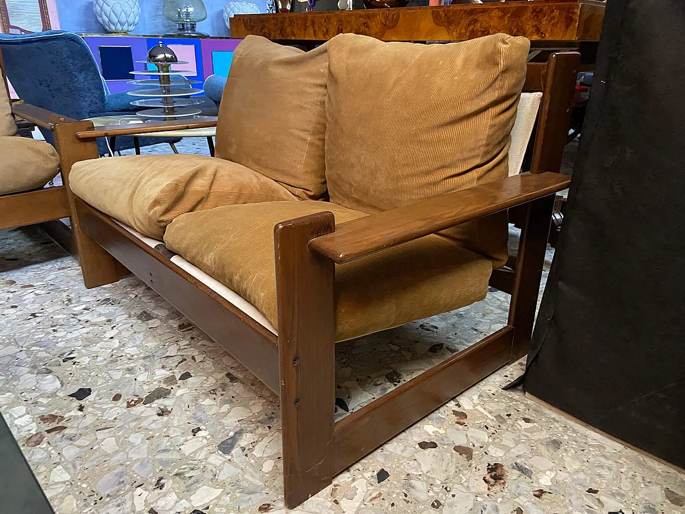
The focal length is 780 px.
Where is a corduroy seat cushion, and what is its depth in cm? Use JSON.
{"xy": [356, 280], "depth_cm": 179.5}
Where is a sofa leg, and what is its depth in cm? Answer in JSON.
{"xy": [305, 356], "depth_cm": 168.6}
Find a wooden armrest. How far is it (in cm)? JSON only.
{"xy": [432, 214], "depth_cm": 170.6}
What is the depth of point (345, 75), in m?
2.203
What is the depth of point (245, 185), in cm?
241.2
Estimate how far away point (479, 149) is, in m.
1.974
